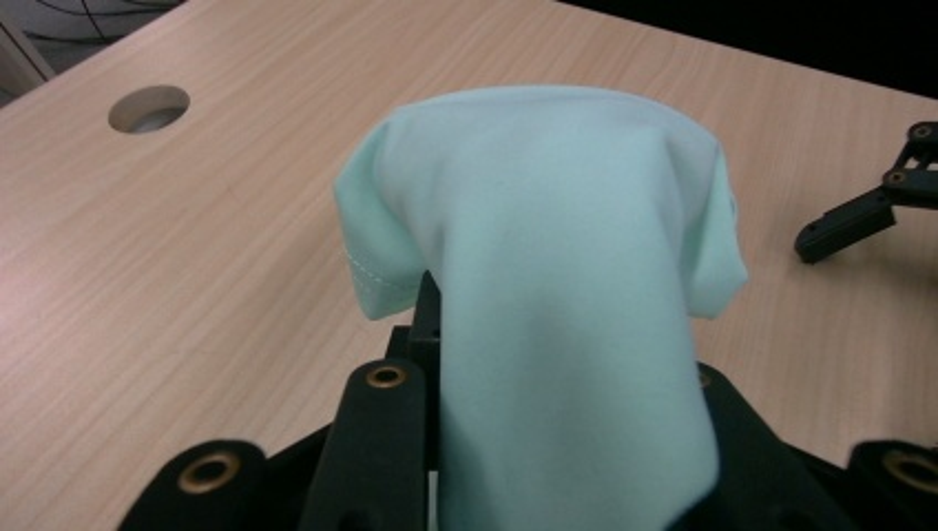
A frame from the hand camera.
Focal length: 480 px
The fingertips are 10 centimetres off the work surface.
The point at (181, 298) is 0 centimetres above the work surface.
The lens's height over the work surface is 20 centimetres.
